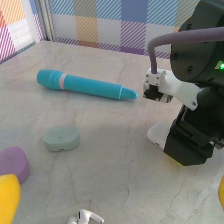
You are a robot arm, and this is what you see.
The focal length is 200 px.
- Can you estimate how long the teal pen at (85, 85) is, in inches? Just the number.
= 9
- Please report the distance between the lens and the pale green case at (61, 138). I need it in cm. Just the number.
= 32
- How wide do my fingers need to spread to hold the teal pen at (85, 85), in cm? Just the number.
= 3
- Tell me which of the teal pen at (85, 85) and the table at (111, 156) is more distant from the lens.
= teal pen
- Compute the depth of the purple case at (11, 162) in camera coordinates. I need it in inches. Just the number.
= 11
